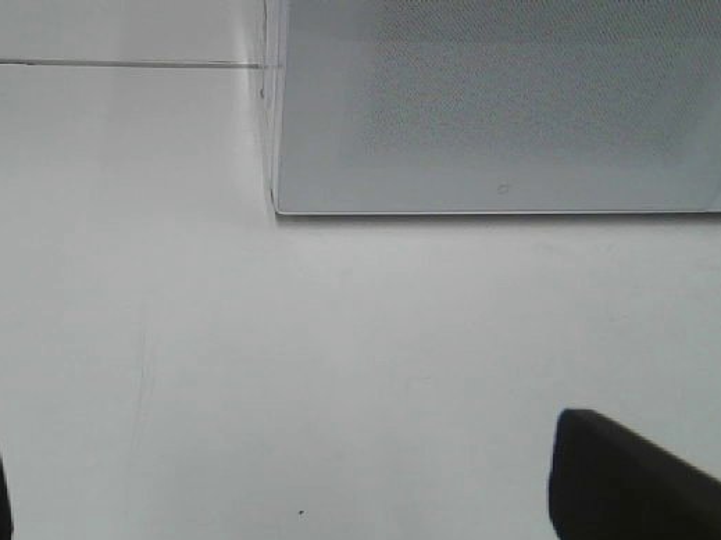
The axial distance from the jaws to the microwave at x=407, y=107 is 35.1 cm.
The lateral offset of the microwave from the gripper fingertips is 8.4 cm right.
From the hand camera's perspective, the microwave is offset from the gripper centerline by 3.3 cm up.
